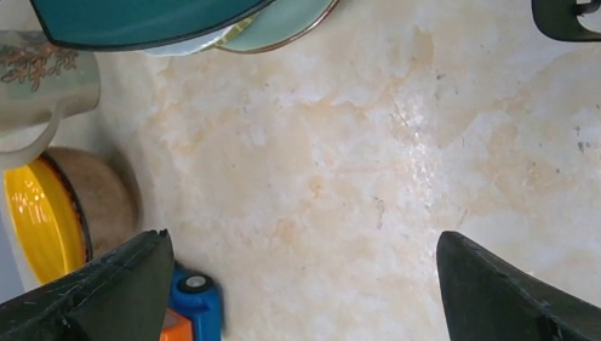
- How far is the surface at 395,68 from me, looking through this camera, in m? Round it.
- 0.28 m
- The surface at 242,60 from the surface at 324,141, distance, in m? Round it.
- 0.08 m
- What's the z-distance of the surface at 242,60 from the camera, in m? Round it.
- 0.35 m
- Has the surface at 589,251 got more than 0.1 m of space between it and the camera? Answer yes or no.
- yes
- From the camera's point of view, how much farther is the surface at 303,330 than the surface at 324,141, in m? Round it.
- 0.06 m
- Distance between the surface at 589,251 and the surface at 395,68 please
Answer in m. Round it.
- 0.13 m
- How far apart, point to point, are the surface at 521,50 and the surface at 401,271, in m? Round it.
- 0.14 m
